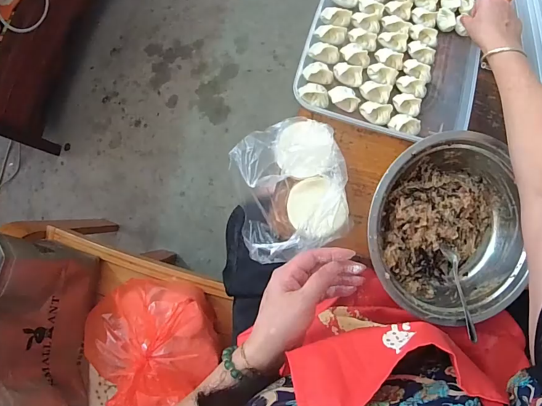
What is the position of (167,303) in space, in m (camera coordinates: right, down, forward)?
(-0.178, 0.168, 0.604)

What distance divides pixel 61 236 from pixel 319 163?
0.576 m

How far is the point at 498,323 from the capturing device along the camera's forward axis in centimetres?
46.5

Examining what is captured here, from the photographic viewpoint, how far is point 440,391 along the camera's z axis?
0.261 metres

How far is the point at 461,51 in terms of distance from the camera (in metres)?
0.517

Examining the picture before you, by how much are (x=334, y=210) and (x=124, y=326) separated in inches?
14.55

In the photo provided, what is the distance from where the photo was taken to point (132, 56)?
3.729ft

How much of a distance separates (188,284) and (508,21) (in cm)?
66.0

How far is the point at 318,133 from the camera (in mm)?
476

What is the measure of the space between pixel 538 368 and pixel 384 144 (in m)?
0.378

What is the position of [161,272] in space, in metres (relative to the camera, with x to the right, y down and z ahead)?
(-0.211, 0.131, 0.692)

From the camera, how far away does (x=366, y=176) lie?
0.517 meters

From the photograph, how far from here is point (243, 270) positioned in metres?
0.589

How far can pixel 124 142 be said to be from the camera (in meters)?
1.126

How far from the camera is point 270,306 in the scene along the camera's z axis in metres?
0.370

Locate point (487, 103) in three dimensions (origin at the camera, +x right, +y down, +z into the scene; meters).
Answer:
(0.338, -0.155, 0.514)
